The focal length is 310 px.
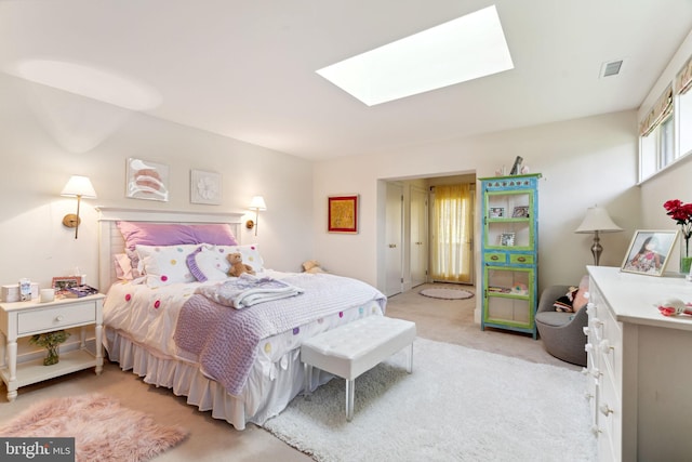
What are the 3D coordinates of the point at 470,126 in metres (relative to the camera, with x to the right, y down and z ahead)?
(1.50, -1.26, 3.77)

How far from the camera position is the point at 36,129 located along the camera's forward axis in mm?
2688

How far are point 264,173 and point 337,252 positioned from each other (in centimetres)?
180

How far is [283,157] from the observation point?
200 inches

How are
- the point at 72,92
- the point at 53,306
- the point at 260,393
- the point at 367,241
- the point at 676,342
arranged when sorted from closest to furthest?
1. the point at 676,342
2. the point at 260,393
3. the point at 53,306
4. the point at 72,92
5. the point at 367,241

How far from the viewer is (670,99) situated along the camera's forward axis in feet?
7.56

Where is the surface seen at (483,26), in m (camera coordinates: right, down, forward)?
(1.03, -1.52, 2.33)

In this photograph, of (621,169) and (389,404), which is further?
(621,169)

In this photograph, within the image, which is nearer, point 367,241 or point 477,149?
point 477,149

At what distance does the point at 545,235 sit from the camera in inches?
146

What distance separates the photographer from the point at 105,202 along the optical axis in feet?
10.2

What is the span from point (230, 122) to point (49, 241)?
6.76 feet

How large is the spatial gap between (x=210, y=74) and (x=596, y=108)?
12.3ft

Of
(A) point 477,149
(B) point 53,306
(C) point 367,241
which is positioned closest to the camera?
(B) point 53,306

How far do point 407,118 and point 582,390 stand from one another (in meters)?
2.93

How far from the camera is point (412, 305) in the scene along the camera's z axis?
5.02m

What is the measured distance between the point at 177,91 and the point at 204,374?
7.91 ft

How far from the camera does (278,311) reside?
6.86 ft

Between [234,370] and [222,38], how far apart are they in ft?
6.85

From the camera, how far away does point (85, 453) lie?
164cm

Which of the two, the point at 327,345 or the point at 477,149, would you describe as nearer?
the point at 327,345

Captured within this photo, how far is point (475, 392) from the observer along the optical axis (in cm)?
231

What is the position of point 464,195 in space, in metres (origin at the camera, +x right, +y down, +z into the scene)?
(2.57, -0.77, 6.79)
